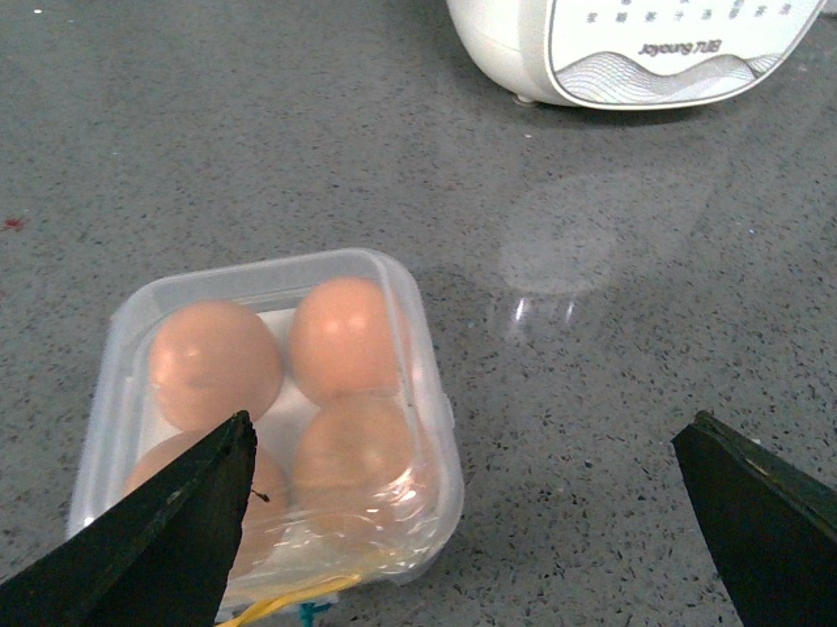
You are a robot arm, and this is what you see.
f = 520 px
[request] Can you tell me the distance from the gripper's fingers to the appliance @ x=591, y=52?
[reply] 9.8 inches, roughly.
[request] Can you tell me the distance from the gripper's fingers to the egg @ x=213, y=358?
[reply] 3.1 inches, roughly.
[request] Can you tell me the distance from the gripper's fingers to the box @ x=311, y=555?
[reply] 2.3 inches, roughly.
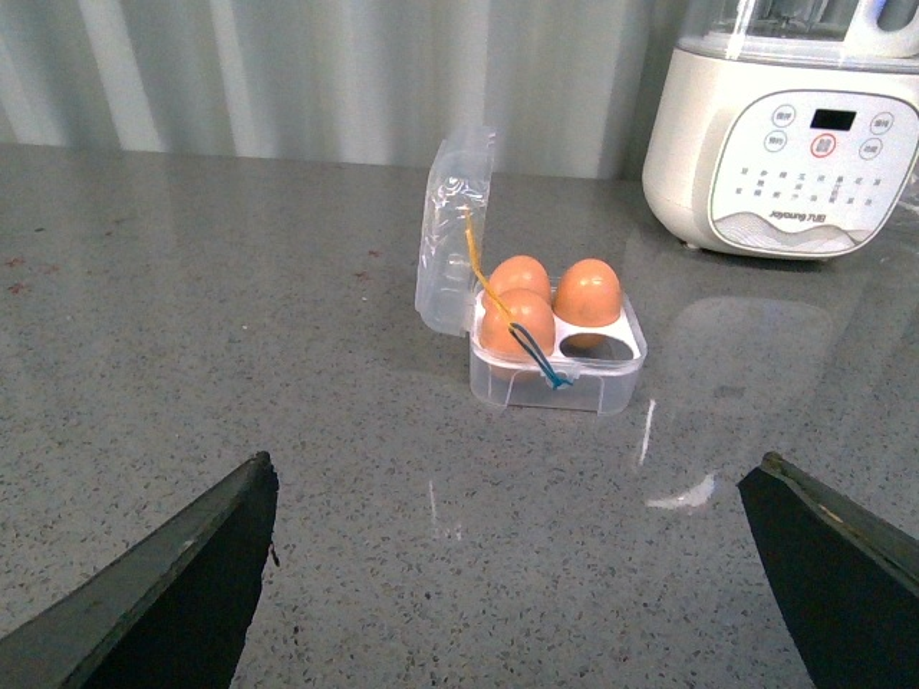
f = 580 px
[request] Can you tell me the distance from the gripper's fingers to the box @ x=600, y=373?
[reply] 8.7 inches, roughly.
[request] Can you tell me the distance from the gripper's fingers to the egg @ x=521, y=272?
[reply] 10.0 inches, roughly.
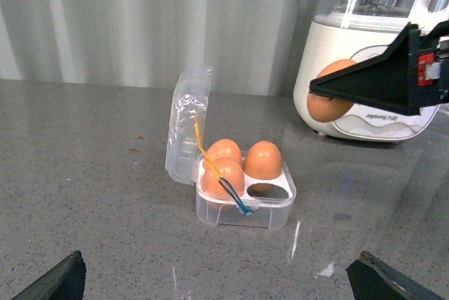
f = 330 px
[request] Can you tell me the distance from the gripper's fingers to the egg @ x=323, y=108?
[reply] 9.1 inches, roughly.
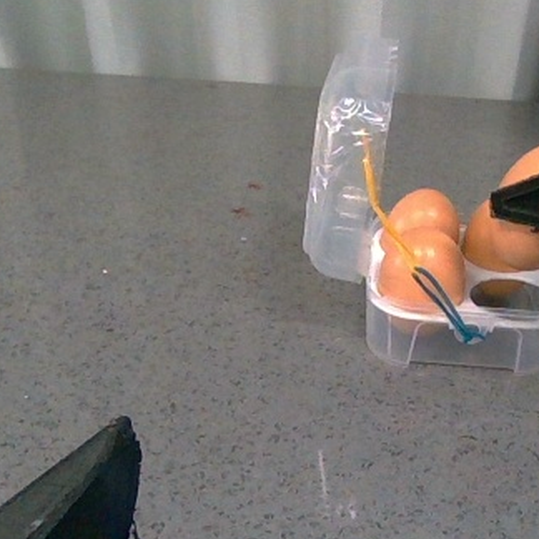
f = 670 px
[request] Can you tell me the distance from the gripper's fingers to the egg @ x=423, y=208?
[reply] 9.9 inches, roughly.
